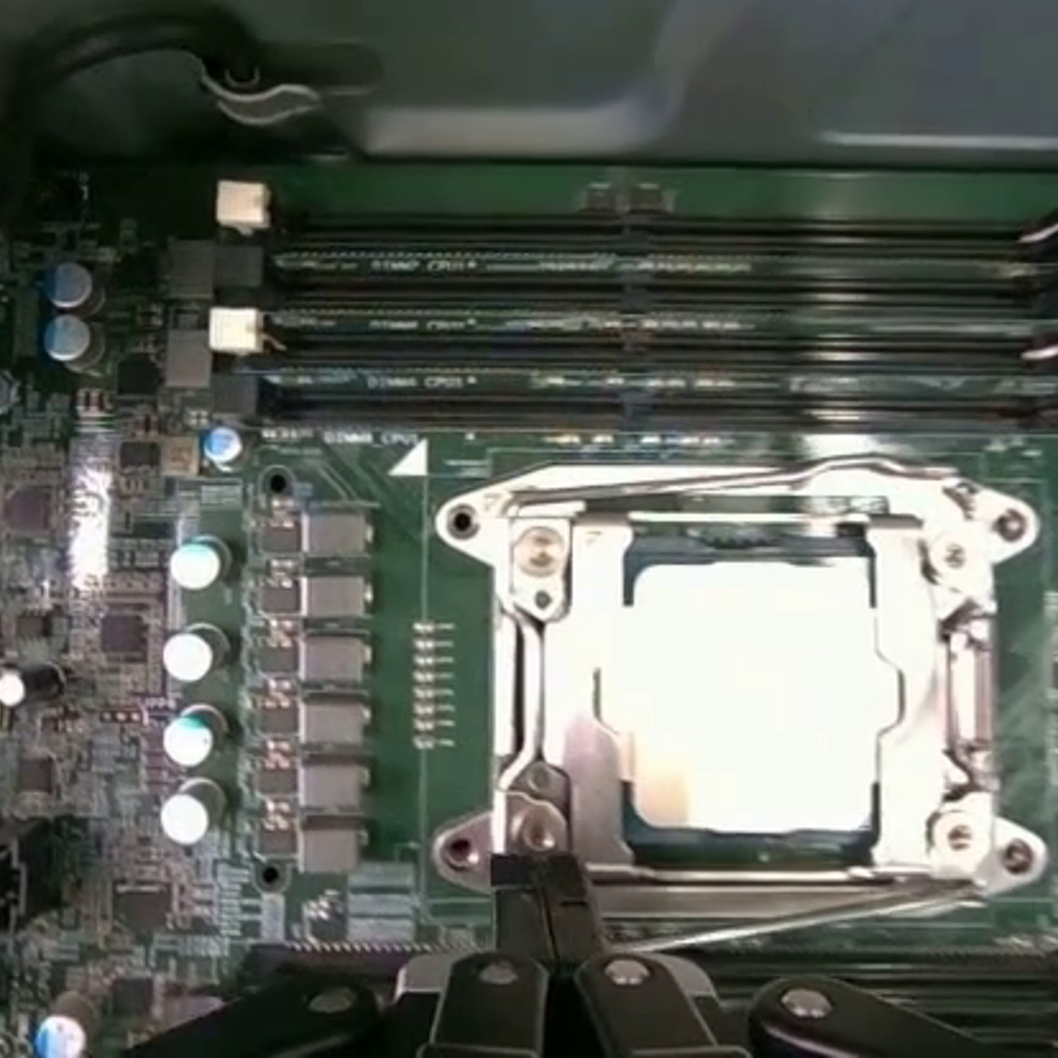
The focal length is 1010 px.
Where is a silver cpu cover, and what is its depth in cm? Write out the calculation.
Pixel: (747, 650)
Edge pixels: (495, 694), (994, 683)
Size in the image = √((994 - 495)² + (694 - 683)²) = 499 px
Actual size ≈ 8.2 cm
Depth = focal length · actual size / size in the image = 1010 · 8.2 / 499 = 16.6 cm
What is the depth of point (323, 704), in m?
0.165
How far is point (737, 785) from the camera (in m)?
0.162
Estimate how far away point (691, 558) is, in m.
0.166
